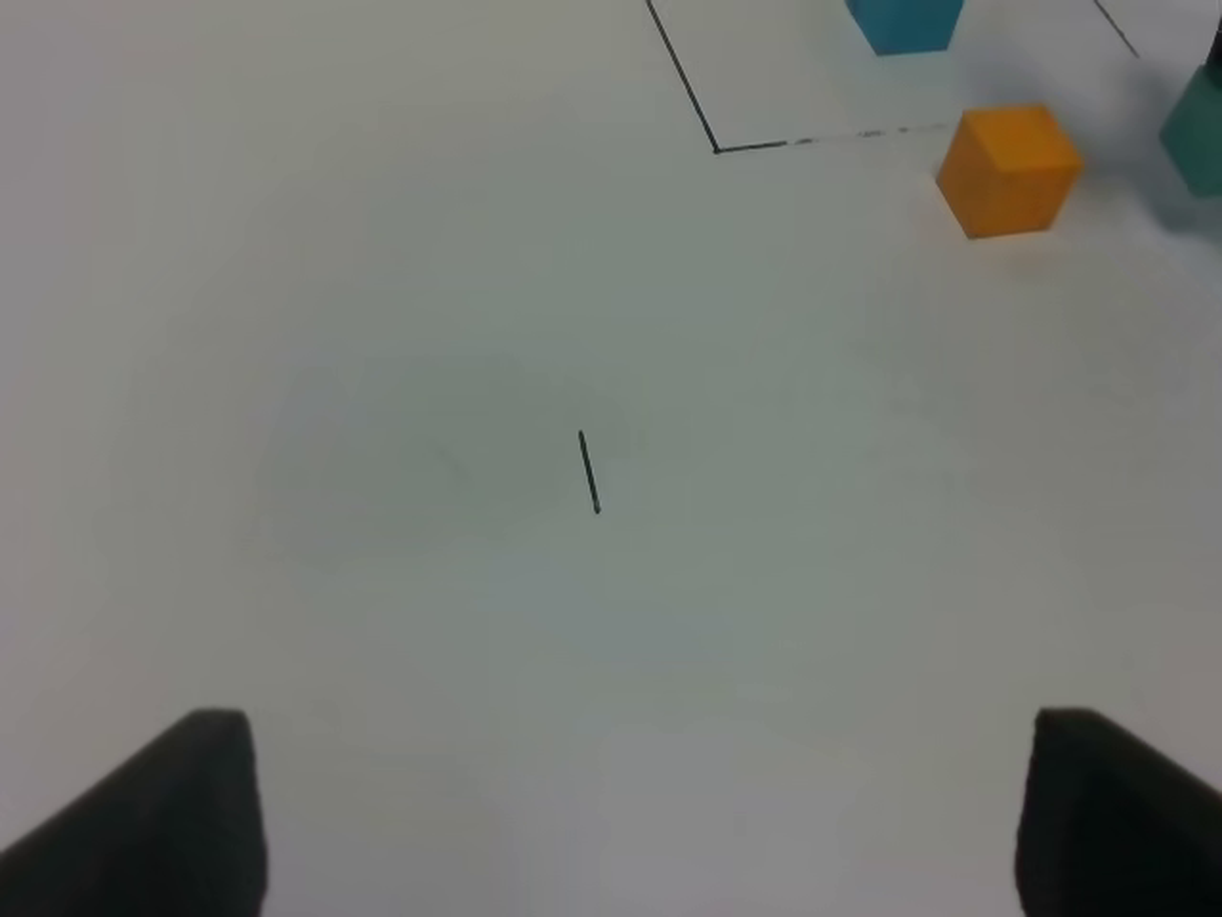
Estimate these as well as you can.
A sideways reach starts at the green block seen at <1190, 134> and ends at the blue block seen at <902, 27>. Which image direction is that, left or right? left
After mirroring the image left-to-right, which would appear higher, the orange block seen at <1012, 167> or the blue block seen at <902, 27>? the blue block
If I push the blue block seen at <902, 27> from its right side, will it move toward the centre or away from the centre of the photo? toward the centre
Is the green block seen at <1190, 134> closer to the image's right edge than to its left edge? yes
